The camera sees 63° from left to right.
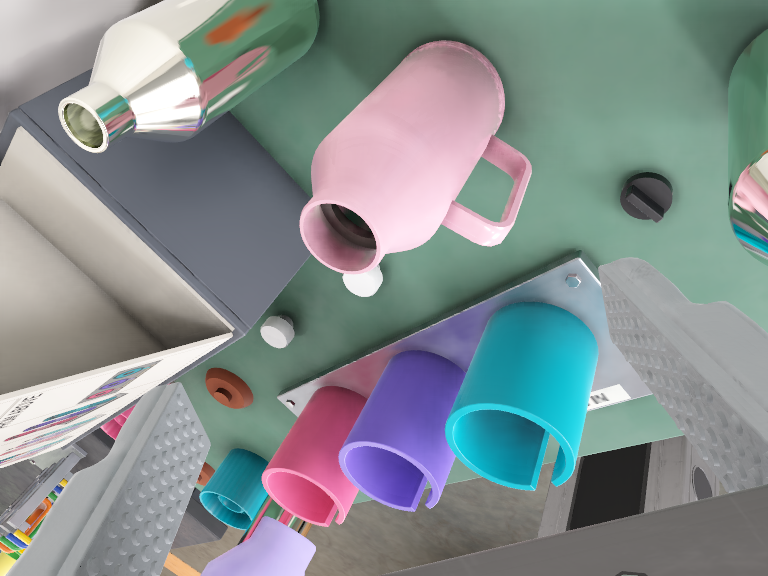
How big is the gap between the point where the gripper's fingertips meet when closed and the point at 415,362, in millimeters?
435

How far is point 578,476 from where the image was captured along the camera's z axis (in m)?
0.944

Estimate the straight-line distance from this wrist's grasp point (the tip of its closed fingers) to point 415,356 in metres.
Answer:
0.441

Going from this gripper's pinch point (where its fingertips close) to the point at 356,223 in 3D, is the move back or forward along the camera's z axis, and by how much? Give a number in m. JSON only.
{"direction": "forward", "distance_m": 0.225}

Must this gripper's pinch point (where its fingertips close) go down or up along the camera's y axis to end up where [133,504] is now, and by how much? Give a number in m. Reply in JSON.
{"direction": "down", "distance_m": 0.024}

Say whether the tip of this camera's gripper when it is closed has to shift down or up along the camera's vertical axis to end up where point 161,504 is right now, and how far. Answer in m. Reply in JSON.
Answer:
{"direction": "down", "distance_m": 0.027}

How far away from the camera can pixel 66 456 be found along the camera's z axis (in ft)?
3.715

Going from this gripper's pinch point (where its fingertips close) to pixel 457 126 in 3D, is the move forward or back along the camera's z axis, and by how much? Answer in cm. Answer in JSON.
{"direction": "forward", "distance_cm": 19.9}

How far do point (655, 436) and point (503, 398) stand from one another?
0.218m

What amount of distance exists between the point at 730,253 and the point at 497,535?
1.954m

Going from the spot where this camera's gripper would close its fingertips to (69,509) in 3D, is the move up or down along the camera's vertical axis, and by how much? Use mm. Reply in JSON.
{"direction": "down", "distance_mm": 23}

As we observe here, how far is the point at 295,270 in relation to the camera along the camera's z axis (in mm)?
503

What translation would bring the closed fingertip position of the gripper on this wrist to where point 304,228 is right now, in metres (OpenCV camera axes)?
(-0.043, -0.048, 0.168)

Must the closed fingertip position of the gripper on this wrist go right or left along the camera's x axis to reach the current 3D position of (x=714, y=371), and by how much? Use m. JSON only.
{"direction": "right", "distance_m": 0.049}

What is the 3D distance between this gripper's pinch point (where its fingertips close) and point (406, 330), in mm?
453

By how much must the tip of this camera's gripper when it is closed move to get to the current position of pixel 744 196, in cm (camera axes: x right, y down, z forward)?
(14.0, -5.4, 9.4)

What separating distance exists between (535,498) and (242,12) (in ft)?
6.110

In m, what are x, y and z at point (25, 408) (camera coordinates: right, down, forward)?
(-0.225, 0.076, 0.390)

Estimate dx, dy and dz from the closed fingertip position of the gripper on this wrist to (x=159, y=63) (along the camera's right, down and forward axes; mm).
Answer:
(-115, -130, 161)

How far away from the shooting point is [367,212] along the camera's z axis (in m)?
0.298
